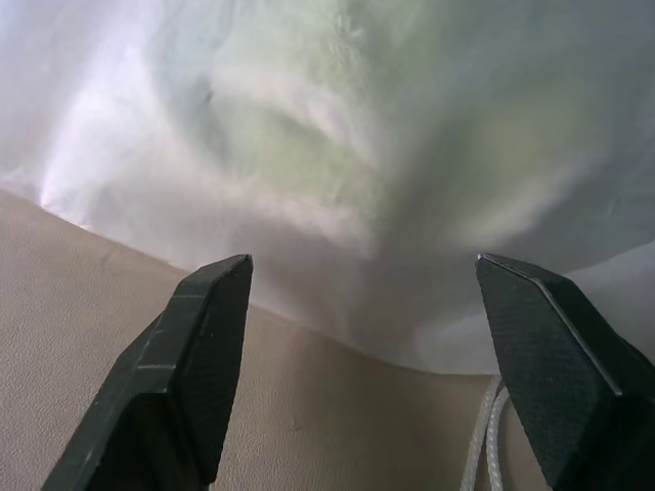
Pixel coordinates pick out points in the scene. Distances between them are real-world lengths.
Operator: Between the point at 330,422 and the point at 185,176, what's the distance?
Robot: 8.2 cm
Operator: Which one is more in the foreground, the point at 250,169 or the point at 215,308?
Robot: The point at 215,308
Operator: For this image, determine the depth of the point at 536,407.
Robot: 7.5 cm
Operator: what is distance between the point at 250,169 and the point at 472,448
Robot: 10.1 cm
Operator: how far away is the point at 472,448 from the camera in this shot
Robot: 11.5 cm
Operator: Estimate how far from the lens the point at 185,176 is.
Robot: 11.7 cm
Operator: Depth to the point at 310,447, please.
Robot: 10.8 cm
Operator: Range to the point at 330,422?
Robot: 11.4 cm
